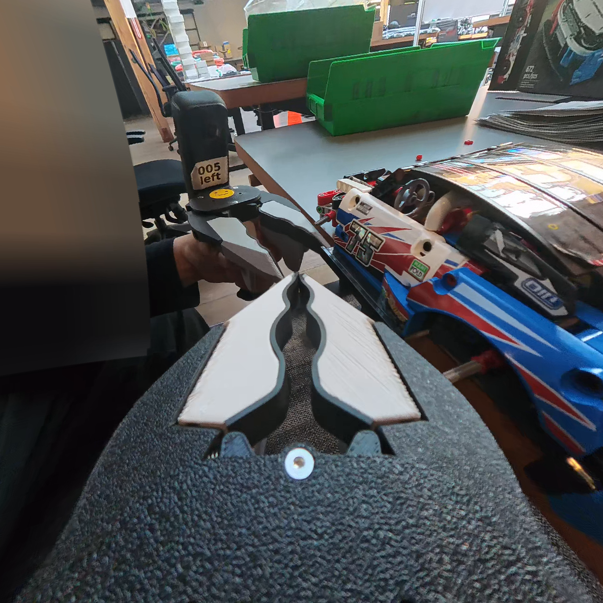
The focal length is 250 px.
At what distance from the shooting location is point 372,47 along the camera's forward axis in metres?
2.505

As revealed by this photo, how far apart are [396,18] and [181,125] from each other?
5.589 meters

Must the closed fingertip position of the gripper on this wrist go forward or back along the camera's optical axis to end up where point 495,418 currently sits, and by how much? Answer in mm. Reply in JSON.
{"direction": "back", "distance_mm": 41}

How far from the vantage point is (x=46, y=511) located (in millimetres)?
283

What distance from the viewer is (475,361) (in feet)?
0.339

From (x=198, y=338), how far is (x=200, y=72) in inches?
161.19

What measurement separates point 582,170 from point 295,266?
201 millimetres

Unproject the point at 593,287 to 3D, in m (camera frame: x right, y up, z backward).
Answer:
(0.092, 0.004, -0.080)

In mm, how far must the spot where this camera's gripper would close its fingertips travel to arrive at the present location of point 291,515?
120

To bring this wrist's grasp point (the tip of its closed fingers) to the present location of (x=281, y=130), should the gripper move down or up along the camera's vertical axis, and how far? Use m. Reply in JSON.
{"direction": "up", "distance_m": 0.364}

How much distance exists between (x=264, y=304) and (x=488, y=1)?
156.26 inches

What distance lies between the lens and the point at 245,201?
0.249m

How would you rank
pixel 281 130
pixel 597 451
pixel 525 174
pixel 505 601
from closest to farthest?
pixel 505 601 → pixel 597 451 → pixel 525 174 → pixel 281 130

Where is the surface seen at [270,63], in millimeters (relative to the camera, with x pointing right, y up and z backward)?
(-69, 533, -568)

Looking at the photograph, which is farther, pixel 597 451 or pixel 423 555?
pixel 597 451

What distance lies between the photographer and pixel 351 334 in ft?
0.301

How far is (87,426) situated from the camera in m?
0.335

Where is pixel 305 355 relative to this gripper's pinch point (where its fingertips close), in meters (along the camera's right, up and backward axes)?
(0.015, -0.215, -0.784)

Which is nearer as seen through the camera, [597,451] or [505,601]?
[505,601]

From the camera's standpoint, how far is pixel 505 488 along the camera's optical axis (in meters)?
0.052

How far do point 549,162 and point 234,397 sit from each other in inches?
6.48

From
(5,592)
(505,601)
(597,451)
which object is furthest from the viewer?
(5,592)

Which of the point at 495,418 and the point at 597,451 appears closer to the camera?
the point at 597,451

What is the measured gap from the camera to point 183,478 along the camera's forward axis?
0.161 ft

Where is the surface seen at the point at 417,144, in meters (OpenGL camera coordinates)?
(0.177, 0.239, -0.387)

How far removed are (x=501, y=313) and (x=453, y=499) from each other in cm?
6.4

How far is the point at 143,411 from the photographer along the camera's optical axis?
65 mm
